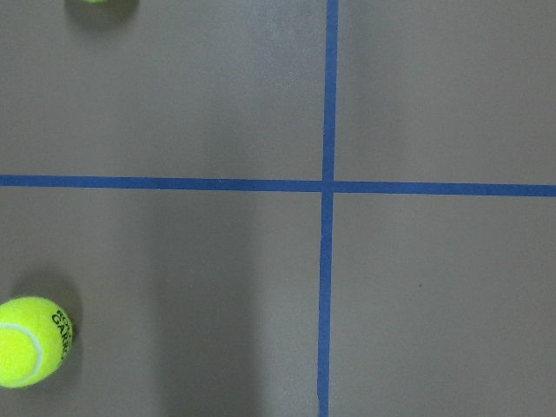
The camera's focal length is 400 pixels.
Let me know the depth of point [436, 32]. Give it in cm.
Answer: 35.6 cm
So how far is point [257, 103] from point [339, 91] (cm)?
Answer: 7.4 cm
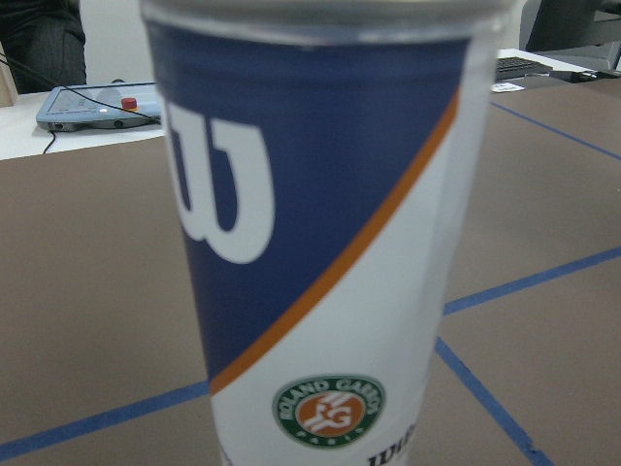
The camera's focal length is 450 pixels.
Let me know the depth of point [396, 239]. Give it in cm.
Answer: 9.1 cm
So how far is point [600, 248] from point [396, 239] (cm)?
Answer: 37.4 cm
